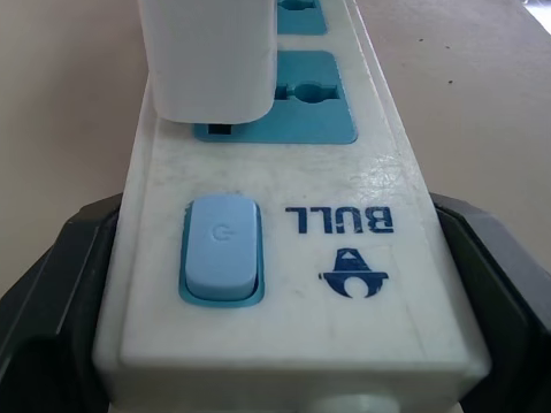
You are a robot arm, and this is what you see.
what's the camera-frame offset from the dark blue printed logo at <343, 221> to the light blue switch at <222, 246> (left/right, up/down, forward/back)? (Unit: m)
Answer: left: 0.021, down: 0.003 and back: 0.007
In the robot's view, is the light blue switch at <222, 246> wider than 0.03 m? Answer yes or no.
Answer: No.
